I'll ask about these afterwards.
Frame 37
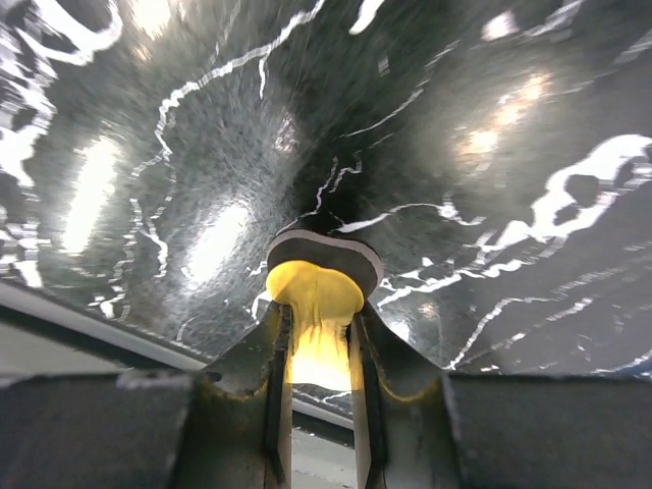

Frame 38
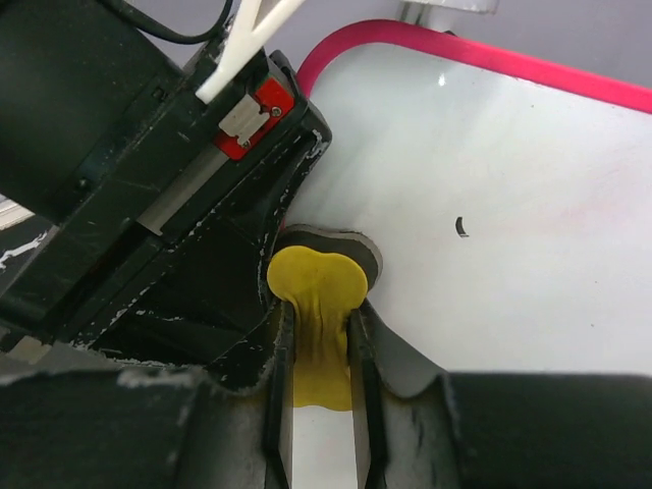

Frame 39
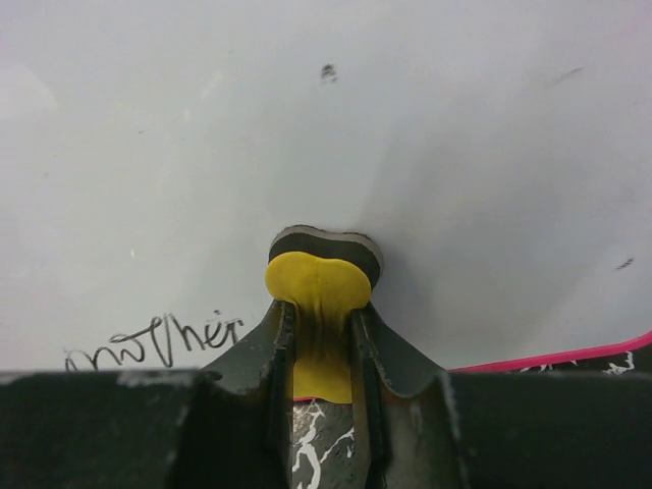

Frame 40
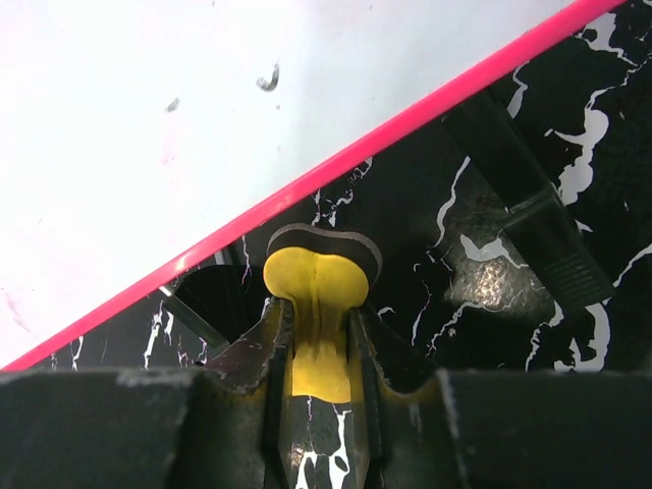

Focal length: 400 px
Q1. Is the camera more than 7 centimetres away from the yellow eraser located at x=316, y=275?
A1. Yes

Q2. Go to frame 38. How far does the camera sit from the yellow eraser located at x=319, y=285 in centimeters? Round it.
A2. 12 centimetres

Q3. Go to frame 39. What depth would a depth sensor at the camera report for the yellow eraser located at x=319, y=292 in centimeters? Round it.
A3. 13 centimetres

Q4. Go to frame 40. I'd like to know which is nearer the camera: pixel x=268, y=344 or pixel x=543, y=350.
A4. Pixel x=268, y=344

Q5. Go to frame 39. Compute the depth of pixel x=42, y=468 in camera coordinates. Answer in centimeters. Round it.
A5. 3 centimetres

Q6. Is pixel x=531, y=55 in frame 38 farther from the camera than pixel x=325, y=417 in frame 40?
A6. Yes

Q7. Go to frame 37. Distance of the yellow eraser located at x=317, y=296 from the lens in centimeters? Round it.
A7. 12 centimetres

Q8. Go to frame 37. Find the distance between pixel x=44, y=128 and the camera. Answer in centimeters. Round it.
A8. 13 centimetres

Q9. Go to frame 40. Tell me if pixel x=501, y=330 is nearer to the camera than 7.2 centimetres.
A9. No

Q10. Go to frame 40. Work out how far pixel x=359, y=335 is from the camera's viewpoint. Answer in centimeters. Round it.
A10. 11 centimetres

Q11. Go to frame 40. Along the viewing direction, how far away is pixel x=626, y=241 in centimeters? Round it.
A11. 11 centimetres

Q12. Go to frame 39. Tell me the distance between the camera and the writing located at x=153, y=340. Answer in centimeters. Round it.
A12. 18 centimetres

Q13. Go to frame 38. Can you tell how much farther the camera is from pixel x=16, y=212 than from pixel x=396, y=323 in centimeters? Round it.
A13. 13 centimetres

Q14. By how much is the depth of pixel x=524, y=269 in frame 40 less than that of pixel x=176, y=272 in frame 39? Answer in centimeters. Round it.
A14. 3 centimetres

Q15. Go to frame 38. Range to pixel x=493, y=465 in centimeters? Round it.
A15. 3 centimetres

